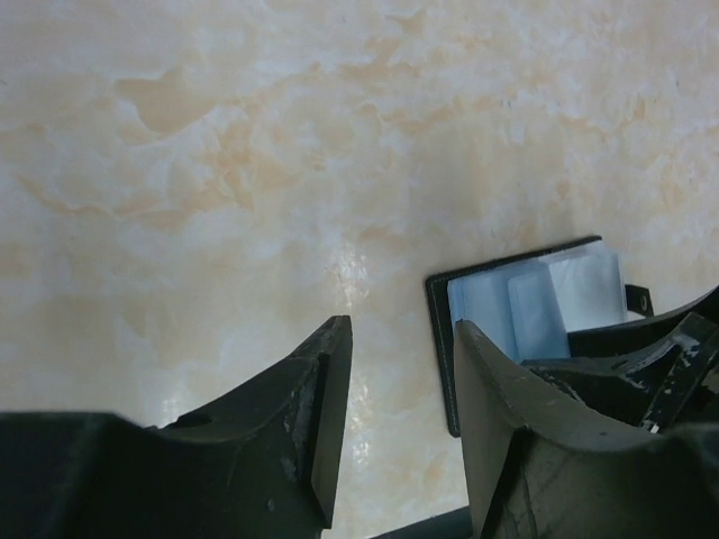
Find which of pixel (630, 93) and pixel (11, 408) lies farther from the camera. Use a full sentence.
Checking pixel (630, 93) against pixel (11, 408), the farther from the camera turns out to be pixel (630, 93).
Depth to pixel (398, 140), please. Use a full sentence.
Looking through the camera, pixel (398, 140) is about 11.2 in away.
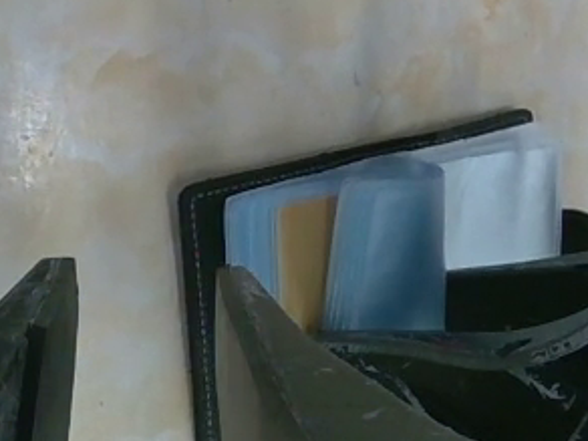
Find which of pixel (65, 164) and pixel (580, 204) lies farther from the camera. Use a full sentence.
Checking pixel (65, 164) against pixel (580, 204), the farther from the camera turns out to be pixel (580, 204).
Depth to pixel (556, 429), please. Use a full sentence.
Looking through the camera, pixel (556, 429) is about 8.1 in away.
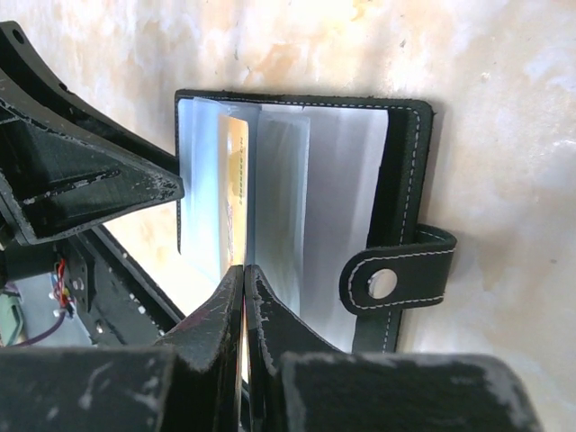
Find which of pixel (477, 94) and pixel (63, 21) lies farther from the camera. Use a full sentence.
Checking pixel (477, 94) against pixel (63, 21), the farther from the camera turns out to be pixel (63, 21).
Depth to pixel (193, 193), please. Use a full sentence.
Looking through the camera, pixel (193, 193) is about 8.6 in away.
